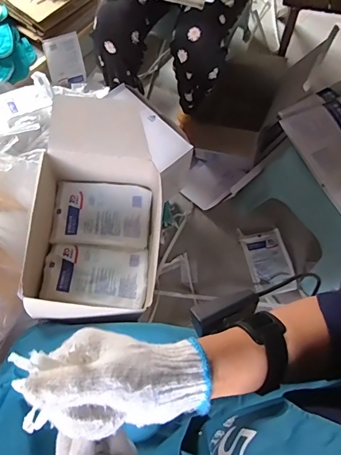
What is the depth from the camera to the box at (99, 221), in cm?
66.1
